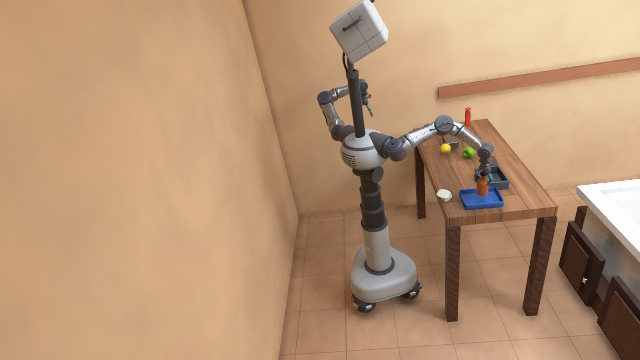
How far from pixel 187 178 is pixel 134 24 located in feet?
1.730

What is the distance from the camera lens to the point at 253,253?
1.999m

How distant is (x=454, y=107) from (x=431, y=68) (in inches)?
13.65

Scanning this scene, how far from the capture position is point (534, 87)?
2.605 meters

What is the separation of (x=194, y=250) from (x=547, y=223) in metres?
1.592

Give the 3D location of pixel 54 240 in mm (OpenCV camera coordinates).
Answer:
(-546, 124, 775)

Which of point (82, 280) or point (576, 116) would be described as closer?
point (82, 280)

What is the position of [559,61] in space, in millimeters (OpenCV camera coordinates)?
(1591, -787, 2504)

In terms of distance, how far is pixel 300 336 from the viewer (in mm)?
2306

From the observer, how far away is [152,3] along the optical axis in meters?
1.284

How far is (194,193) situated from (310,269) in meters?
1.530

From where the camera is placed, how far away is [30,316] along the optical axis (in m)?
0.702

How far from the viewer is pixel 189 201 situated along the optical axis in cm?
136.9

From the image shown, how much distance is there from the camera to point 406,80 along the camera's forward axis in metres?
2.616

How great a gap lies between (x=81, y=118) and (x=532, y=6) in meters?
2.543

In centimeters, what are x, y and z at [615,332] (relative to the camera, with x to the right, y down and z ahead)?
(145.0, 74.8, 185.1)

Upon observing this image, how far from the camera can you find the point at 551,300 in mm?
2214

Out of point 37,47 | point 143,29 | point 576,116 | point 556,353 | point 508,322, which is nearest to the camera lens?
point 37,47

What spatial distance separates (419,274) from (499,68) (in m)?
1.492

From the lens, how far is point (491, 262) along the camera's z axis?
2.526 m

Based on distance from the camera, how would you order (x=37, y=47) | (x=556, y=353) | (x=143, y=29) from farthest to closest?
(x=556, y=353) → (x=143, y=29) → (x=37, y=47)

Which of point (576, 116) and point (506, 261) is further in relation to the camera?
point (576, 116)

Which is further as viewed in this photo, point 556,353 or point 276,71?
point 276,71
